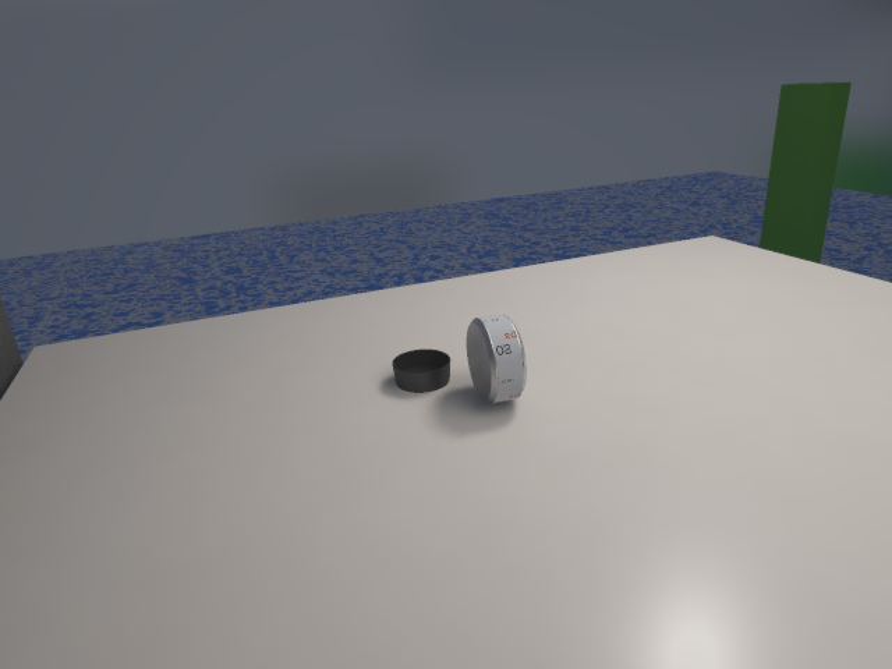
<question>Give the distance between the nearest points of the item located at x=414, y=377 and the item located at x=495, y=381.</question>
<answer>2.1 cm</answer>
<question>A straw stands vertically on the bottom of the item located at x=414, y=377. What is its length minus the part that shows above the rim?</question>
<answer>1.9 cm</answer>
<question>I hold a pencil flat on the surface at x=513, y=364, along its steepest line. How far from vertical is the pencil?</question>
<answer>15 degrees</answer>
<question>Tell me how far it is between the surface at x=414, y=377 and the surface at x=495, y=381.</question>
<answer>10.1 cm</answer>
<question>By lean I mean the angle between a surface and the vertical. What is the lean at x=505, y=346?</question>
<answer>39 degrees</answer>
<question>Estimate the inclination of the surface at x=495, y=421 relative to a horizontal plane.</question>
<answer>0 degrees</answer>
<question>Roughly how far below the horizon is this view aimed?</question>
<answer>22 degrees</answer>
